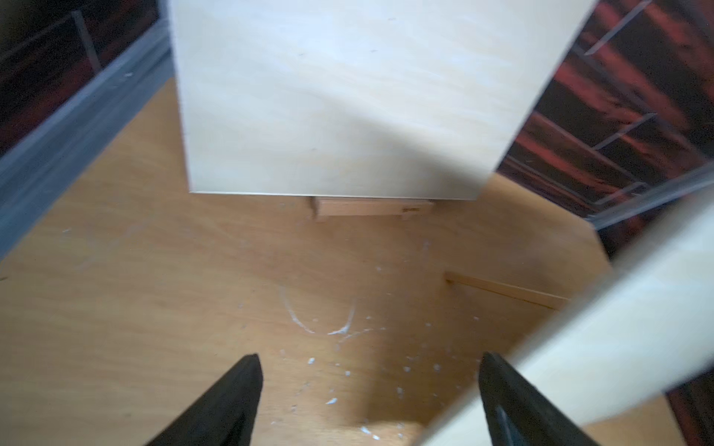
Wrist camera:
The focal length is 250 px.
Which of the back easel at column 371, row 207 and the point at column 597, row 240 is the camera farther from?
the point at column 597, row 240
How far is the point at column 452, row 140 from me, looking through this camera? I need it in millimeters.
361 millimeters
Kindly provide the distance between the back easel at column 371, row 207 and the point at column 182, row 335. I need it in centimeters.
25.1 centimeters
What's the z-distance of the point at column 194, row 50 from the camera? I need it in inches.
7.6 inches
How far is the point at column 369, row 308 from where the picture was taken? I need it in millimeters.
344 millimeters
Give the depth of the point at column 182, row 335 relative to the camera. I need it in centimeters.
24.6 centimeters
